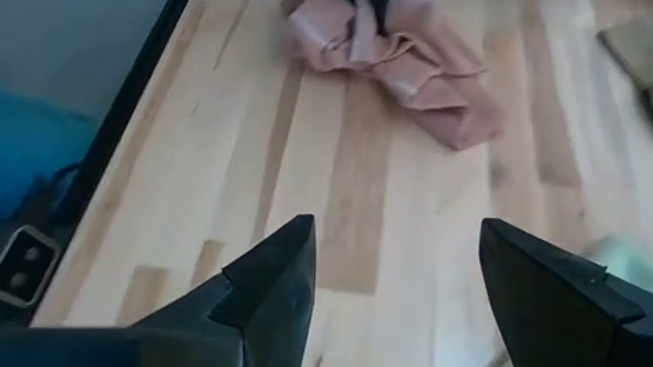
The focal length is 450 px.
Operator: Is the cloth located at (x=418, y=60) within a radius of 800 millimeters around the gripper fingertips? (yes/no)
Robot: Yes.
